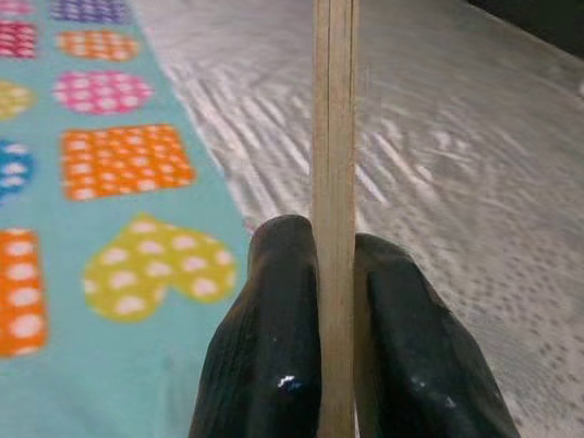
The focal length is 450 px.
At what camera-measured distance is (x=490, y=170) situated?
0.650 metres

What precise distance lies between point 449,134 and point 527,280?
31.9cm

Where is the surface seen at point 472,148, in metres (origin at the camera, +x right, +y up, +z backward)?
(0.285, 0.111, -0.694)

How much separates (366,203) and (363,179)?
0.051 meters

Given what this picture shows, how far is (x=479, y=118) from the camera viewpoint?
0.795 meters

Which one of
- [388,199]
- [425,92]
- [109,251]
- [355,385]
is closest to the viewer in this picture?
[355,385]

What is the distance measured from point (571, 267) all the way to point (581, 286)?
29mm

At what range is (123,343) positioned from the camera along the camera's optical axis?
1.085 feet

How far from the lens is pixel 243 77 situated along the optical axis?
2.420 feet

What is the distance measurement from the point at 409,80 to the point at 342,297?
877 mm

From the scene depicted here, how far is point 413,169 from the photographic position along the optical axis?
0.613 m

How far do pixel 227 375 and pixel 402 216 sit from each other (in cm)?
48.2

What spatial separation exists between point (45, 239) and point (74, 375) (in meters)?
0.146

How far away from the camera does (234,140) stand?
1.920 ft

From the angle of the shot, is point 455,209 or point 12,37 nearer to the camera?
point 455,209

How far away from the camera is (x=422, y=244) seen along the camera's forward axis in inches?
19.22

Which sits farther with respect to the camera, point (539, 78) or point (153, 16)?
point (539, 78)

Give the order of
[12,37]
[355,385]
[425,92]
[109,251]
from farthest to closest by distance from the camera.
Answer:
[425,92], [12,37], [109,251], [355,385]

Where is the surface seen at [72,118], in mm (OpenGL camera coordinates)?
(-273, 125, -554)

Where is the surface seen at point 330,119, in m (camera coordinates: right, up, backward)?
(0.008, 0.020, -0.088)

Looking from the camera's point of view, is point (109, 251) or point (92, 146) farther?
point (92, 146)

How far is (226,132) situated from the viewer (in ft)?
1.955

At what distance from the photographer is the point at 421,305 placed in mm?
68
